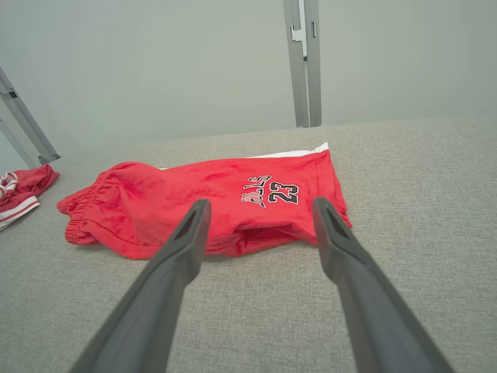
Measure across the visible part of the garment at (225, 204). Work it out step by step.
True span ≈ 29.9 cm
Edges: (70, 219), (341, 194)
Span in pixels = √((341 − 70)² + (219 − 194)²) = 272 px
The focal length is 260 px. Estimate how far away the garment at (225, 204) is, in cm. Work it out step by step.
Depth = focal length × true span ÷ span in pixels = 260 × 29.9 ÷ 272 = 28.6 cm
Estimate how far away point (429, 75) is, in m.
0.63
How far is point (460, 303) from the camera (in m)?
0.17
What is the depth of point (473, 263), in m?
0.19
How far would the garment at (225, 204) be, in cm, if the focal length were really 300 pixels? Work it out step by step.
Depth = focal length × true span ÷ span in pixels = 300 × 29.9 ÷ 272 = 33.0 cm
